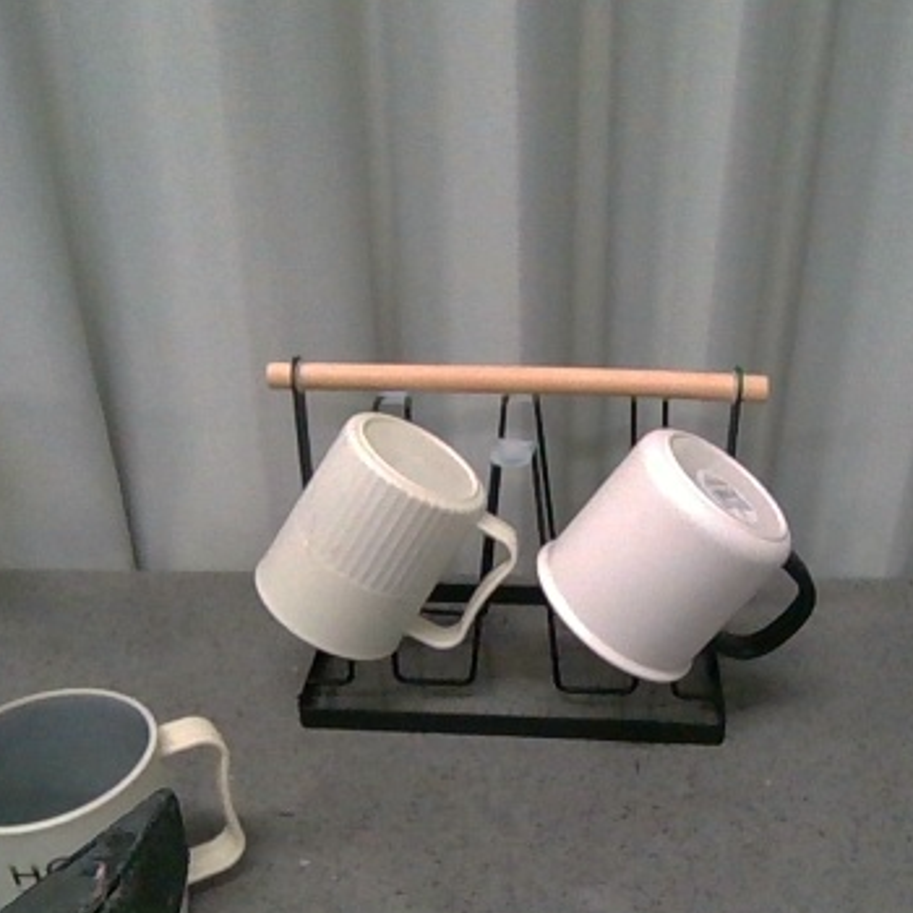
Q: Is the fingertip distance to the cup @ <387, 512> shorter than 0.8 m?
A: Yes
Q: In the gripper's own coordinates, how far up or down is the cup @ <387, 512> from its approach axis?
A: 0.138 m down
